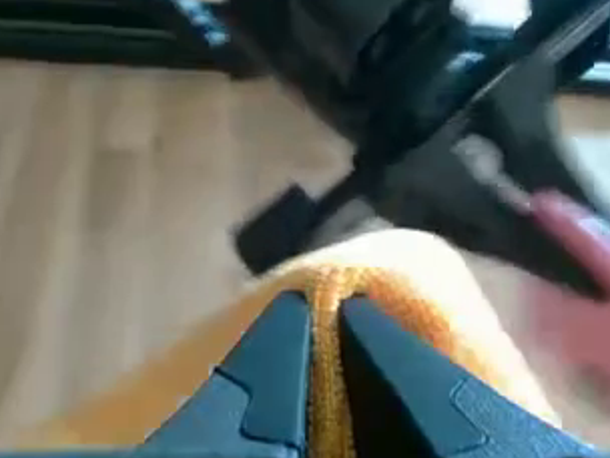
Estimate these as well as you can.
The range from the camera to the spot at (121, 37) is 51.7 cm.
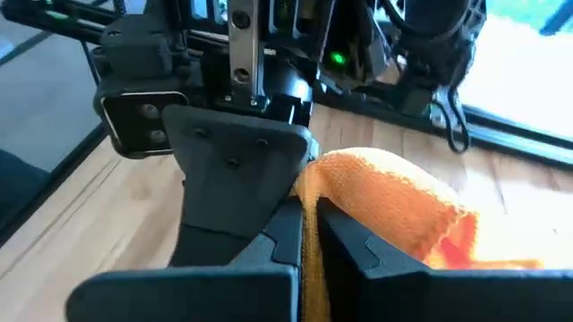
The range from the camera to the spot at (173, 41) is 12.4 cm.
